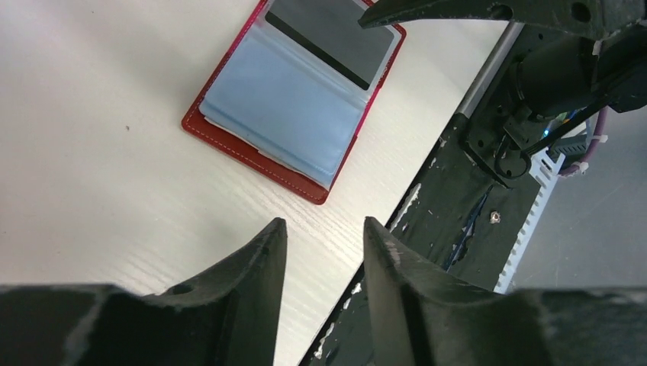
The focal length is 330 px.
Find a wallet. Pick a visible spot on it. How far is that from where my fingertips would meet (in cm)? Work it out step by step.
Where the fingertips would meet: pixel (324, 225), depth ~ 14.9 cm
Wallet: pixel (277, 112), depth ~ 21.2 cm
Forward = object depth - fingertip depth = 21.2 - 14.9 = 6.3 cm
Right of the fingertips ~ -3.1 cm
Down from the fingertips ~ -6.4 cm
Distance = sqrt(forward**2 + right**2 + down**2) = sqrt(6.3**2 + (-3.1)**2 + (-6.4)**2) = 9.5 cm
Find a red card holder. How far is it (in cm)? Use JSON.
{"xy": [198, 127], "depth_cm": 19.9}
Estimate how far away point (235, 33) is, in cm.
21.5
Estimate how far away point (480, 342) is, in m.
0.041
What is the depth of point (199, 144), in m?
0.203
